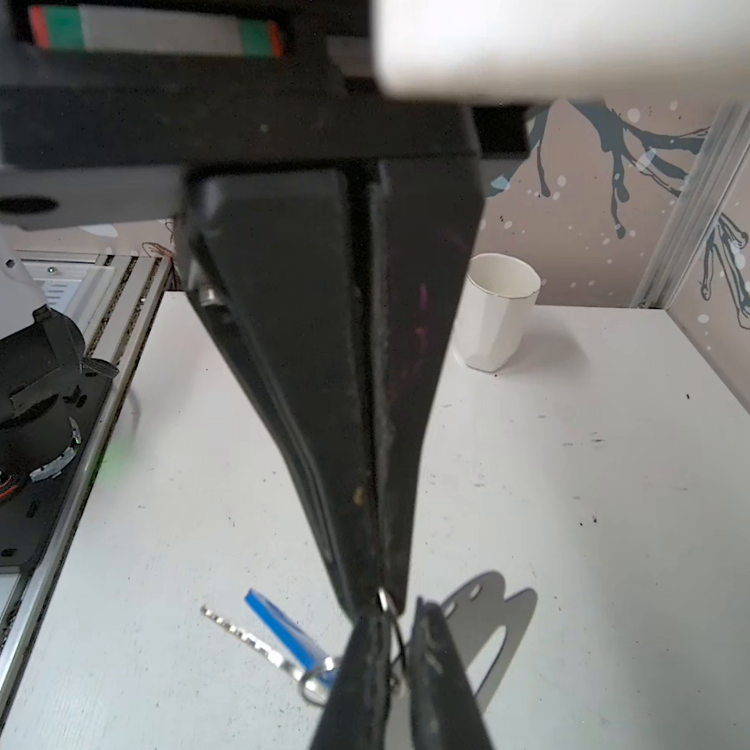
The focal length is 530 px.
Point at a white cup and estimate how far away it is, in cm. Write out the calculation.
Pixel: (504, 285)
Edges: (480, 369), (510, 256)
Apparent size = sqrt((510 - 480)^2 + (369 - 256)^2) = 117 px
Physical size ≈ 12.7 cm
Depth = focal length * physical size / apparent size = 530 * 12.7 / 117 = 57.5 cm
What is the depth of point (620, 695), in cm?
37.8
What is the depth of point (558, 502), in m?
0.499
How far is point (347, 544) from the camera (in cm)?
9.0
